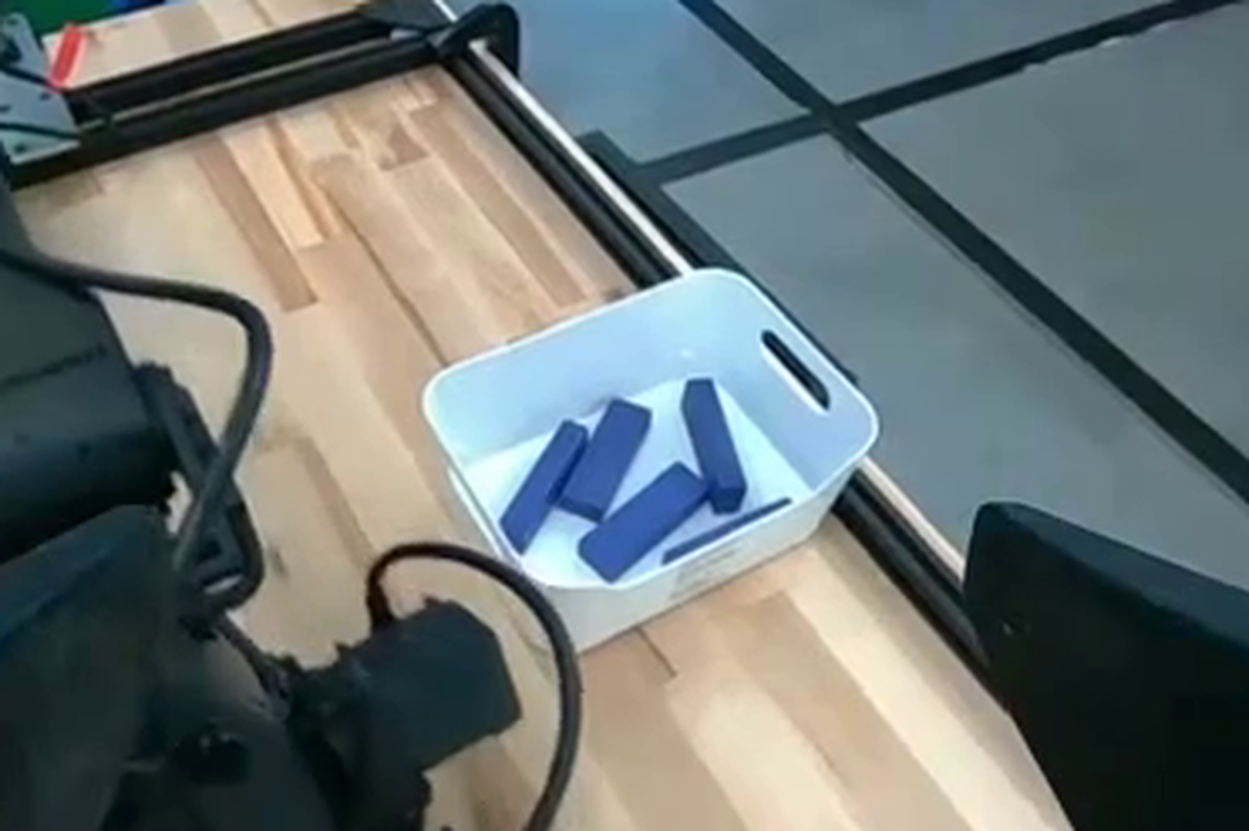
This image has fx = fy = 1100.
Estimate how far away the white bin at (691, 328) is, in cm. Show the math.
Actual span ≈ 15.0 cm
Edge pixels: (595, 314), (726, 575)
Apparent span = √((726 - 595)² + (575 - 314)²) = 292 px
Depth = focal length · actual span / apparent span = 1100 · 15.0 / 292 = 56.5 cm
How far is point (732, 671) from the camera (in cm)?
53.1
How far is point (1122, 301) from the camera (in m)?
1.88
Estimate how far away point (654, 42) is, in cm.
238.9
